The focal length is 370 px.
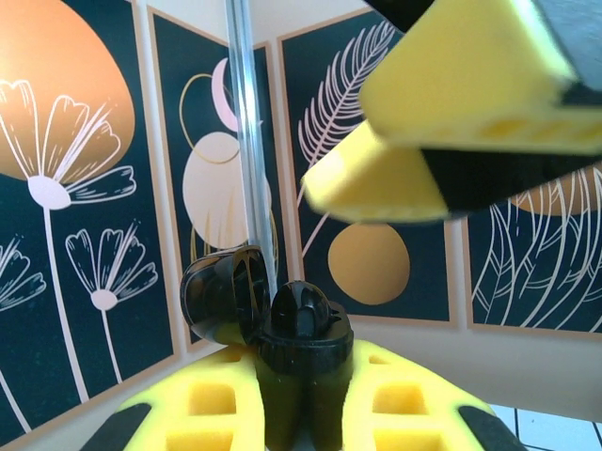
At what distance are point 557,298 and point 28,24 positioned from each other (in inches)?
34.95

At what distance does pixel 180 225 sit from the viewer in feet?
2.270

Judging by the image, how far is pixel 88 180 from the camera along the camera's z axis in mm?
542

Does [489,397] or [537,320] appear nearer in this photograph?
[537,320]

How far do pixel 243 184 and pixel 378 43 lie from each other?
410mm

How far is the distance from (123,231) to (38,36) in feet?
0.944

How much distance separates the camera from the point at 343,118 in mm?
766

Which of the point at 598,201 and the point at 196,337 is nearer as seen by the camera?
the point at 598,201

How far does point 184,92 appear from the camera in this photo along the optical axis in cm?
71.6

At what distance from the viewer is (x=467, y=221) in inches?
26.64

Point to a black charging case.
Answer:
(303, 329)

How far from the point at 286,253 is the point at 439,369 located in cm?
40.3

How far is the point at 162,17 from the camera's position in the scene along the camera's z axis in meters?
0.676

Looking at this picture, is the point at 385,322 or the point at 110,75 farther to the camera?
the point at 385,322

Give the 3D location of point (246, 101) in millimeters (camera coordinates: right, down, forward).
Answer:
(-119, -287, 847)

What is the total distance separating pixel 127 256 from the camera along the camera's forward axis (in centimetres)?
59.3

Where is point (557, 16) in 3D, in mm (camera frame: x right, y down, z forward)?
(49, -40, 70)

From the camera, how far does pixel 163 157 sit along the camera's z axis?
2.184ft
